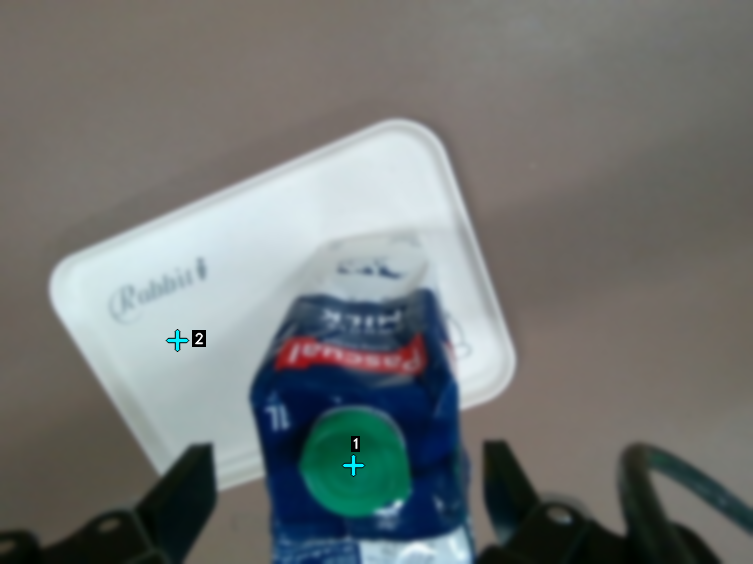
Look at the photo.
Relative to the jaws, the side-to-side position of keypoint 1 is 0.3 centimetres to the right.
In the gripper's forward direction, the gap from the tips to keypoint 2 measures 18.4 centimetres.
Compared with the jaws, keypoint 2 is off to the left.
